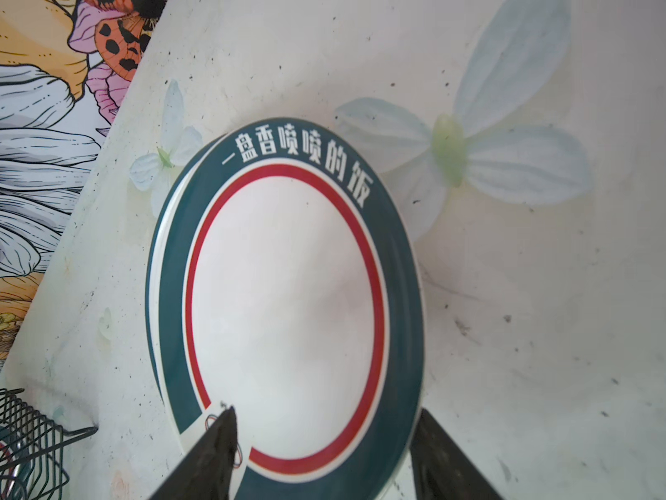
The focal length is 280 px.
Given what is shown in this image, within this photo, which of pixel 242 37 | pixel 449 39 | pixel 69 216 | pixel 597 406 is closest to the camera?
pixel 597 406

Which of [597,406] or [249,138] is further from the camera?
[249,138]

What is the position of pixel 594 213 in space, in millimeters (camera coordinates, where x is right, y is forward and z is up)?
(93, 105, 12)

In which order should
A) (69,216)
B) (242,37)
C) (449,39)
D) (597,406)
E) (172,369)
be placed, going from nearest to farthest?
(597,406)
(449,39)
(172,369)
(242,37)
(69,216)

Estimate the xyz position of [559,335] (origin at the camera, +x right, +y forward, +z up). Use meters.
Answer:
(0.084, 0.106, -0.030)

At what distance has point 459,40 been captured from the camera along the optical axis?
0.133 meters

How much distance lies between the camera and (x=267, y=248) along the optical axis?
151mm

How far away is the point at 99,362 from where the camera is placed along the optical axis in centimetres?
29.9

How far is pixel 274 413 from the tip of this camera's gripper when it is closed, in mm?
57

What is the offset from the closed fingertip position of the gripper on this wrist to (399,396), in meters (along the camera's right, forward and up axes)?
(0.027, 0.002, 0.009)

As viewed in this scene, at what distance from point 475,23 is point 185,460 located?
0.603 ft

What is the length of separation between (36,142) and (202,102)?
8.94 inches

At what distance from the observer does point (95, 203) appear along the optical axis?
326 mm

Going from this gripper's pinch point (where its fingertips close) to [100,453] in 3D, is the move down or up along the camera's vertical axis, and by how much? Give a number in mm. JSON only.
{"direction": "down", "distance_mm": 153}

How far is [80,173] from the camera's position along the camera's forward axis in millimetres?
346

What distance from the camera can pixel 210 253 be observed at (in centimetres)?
17.2

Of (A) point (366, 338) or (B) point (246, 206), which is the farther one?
(B) point (246, 206)

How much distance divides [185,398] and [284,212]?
0.125m

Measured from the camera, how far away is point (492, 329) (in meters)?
0.117

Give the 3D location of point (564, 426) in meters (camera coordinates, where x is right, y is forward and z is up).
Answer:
(0.085, 0.103, -0.061)

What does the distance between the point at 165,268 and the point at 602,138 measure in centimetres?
22.6

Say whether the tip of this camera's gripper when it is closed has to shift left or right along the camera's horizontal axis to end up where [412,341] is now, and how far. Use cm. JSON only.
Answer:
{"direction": "right", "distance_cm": 3.1}

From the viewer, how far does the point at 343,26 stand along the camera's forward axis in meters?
0.165

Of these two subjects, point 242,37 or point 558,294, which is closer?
point 558,294

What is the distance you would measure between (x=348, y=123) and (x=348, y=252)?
76 mm

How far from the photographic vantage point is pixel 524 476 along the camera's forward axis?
107 mm

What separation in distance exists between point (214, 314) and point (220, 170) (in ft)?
0.267
